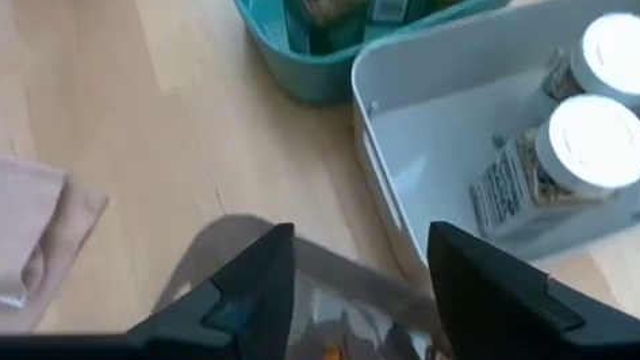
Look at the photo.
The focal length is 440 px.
From where the picture was taken, the teal bin located at (320, 80) is about 26.9 cm away.
The estimated depth of the white bin located at (432, 154) from the camera is 30.6 cm.
Along the camera's viewing axis, the point at (275, 69) is 28.4 cm out.
Judging by eye, the point at (357, 138) is 27.3 cm from the camera.
The nearer to the camera, of the point at (156, 15) and the point at (227, 183), is the point at (227, 183).
Checking the point at (402, 34) against the point at (137, 104), the farther from the camera turns out to be the point at (137, 104).
